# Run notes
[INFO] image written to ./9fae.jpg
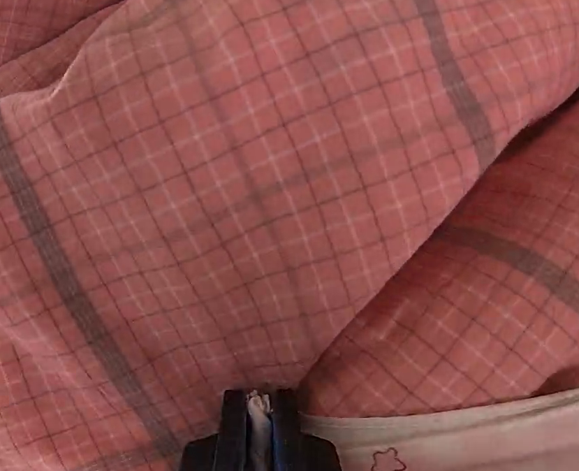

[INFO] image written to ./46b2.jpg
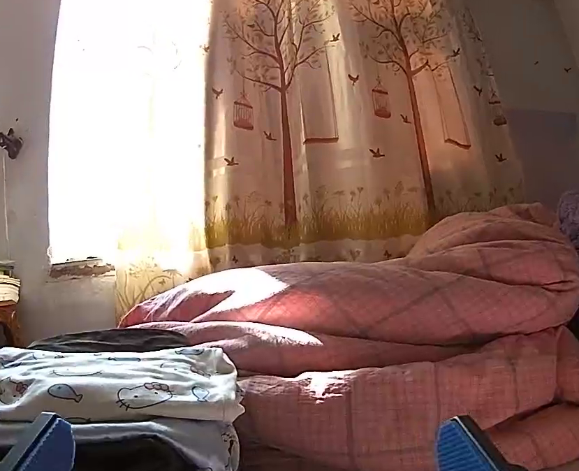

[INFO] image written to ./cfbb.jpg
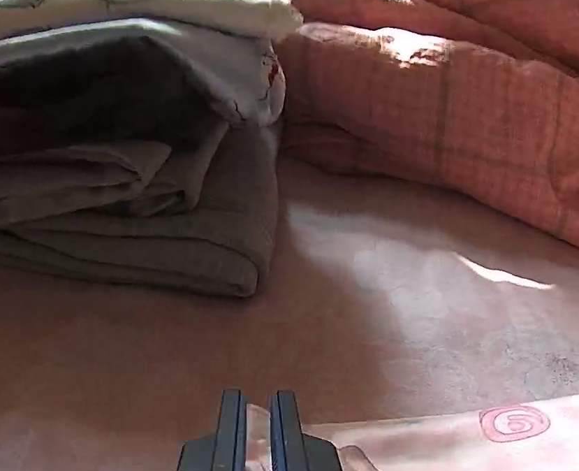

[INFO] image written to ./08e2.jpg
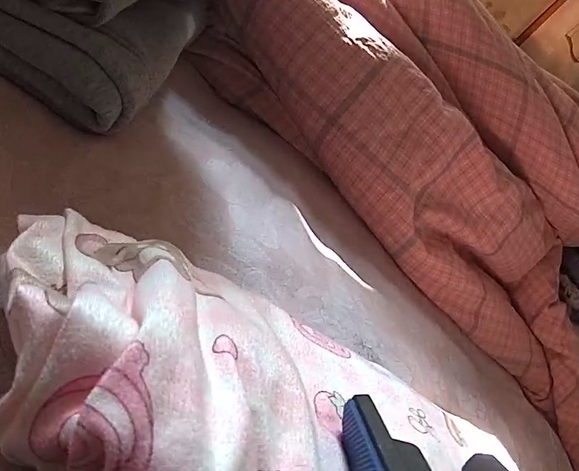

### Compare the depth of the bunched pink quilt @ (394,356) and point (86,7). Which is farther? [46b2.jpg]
Point (86,7)

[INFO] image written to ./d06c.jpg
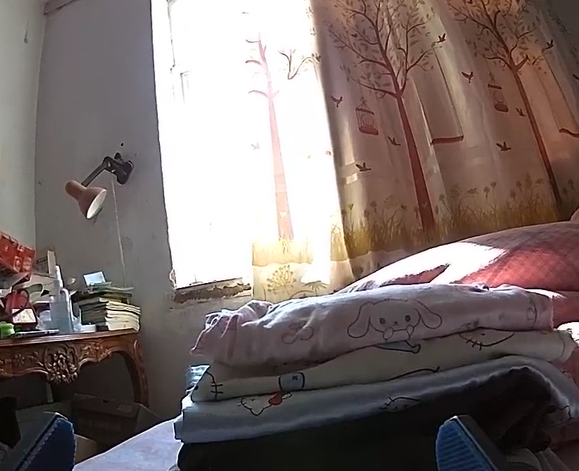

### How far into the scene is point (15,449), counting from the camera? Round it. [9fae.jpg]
Approximately 0.10 m

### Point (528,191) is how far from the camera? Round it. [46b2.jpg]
Approximately 1.46 m

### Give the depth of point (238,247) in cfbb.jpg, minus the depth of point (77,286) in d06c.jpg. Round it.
-1.21 m

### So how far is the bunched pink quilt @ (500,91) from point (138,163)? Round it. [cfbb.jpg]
Approximately 0.29 m

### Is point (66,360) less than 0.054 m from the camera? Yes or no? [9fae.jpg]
No

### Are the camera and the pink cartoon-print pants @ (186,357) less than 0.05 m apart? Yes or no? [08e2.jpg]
No

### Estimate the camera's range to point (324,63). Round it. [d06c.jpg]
Approximately 1.47 m

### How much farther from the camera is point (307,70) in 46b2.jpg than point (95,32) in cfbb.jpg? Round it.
1.29 m

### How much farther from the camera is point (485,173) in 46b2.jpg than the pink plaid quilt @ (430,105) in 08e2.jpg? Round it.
1.08 m

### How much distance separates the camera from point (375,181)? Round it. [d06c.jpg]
Approximately 1.39 m

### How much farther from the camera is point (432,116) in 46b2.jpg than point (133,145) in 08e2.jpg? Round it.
1.26 m

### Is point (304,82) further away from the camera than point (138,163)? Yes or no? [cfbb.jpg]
Yes

